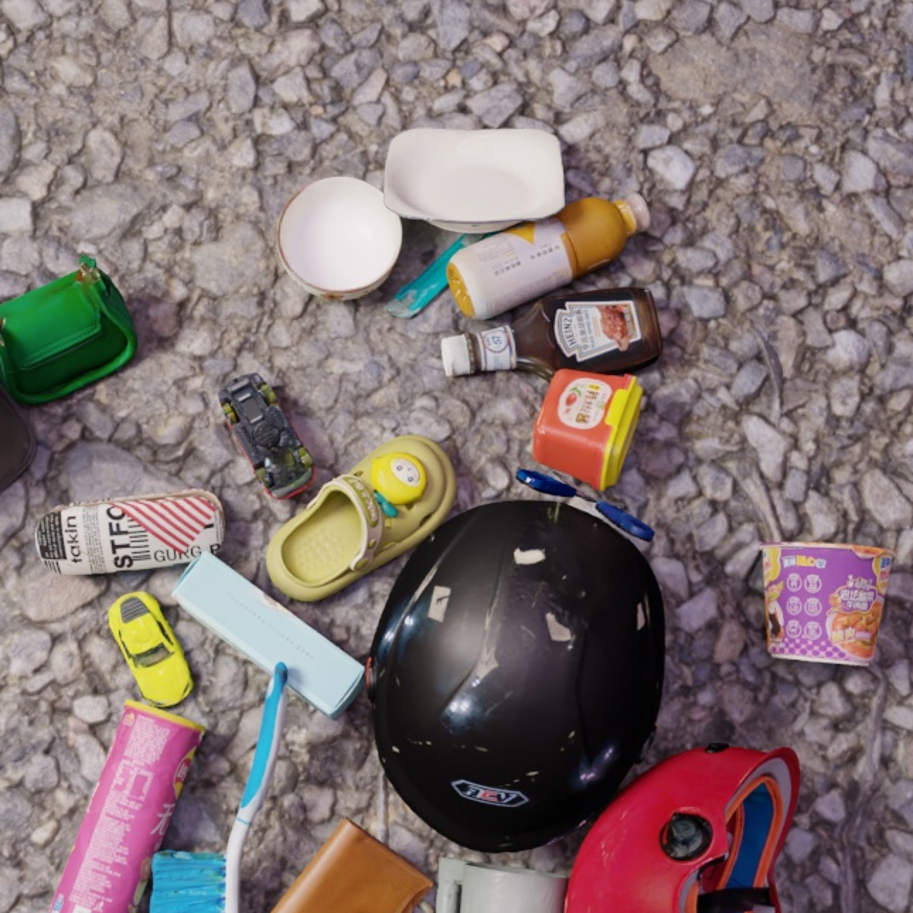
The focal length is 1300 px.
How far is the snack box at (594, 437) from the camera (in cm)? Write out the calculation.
Endpoints: (634, 376), (592, 487)
Physical size ≈ 10.5 cm
Size in pixels = √((634 − 592)² + (487 − 376)²) = 119 px
Distance from the camera = focal length × physical size ÷ size in pixels = 1300 × 10.5 ÷ 119 = 114.7 cm
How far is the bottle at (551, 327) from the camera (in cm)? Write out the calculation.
Endpoints: (441, 344), (660, 327)
Physical size ≈ 20.0 cm
Size in pixels = √((660 − 441)² + (344 − 327)²) = 220 px
Distance from the camera = focal length × physical size ÷ size in pixels = 1300 × 20.0 ÷ 220 = 118.2 cm
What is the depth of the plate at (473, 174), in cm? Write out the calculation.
Endpoints: (383, 183), (564, 182)
Physical size ≈ 16.7 cm
Size in pixels = √((564 − 383)² + (183 − 182)²) = 181 px
Distance from the camera = focal length × physical size ÷ size in pixels = 1300 × 16.7 ÷ 181 = 119.9 cm
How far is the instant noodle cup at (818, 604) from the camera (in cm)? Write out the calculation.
Endpoints: (763, 594), (886, 594)
Physical size ≈ 10.4 cm
Size in pixels = 886 − 763 = 123 px
Distance from the camera = focal length × physical size ÷ size in pixels = 1300 × 10.4 ÷ 123 = 109.9 cm
